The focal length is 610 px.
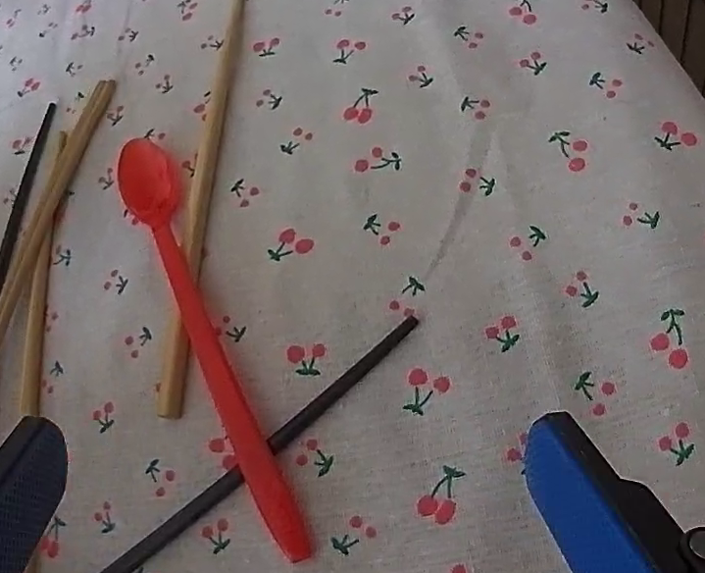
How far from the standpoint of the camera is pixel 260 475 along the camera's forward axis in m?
0.18

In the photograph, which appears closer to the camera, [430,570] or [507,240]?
[430,570]

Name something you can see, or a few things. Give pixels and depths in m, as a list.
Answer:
- red spoon (207,340): 0.205 m
- tablecloth (491,76): 0.226 m

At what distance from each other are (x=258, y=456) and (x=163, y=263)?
0.277ft

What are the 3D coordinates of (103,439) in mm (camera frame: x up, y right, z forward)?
(-59, -94, 211)

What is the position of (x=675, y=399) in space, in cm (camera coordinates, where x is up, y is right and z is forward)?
(-3.5, 9.8, 16.2)

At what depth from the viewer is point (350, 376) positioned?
0.20 m

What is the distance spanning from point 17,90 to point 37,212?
0.361 feet

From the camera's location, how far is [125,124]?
0.27 metres

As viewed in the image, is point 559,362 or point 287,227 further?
point 287,227

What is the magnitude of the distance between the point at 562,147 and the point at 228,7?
0.18 metres

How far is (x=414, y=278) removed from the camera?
204 mm

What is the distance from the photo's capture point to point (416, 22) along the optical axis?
247 mm

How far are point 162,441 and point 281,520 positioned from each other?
0.06 meters

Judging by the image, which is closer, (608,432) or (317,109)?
(608,432)

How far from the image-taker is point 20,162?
28.5 cm

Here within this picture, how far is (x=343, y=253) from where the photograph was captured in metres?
0.21

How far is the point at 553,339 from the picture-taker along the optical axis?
18.2 cm
